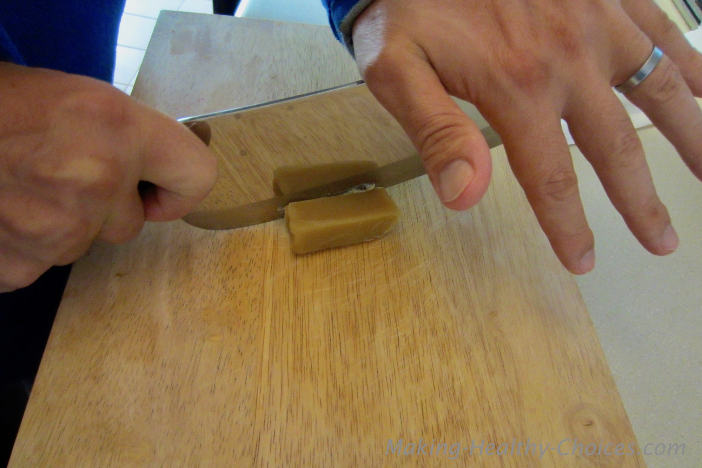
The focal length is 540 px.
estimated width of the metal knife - 4.4 cm.
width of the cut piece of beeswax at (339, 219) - 2.0 cm.
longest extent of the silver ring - 2.2 cm.
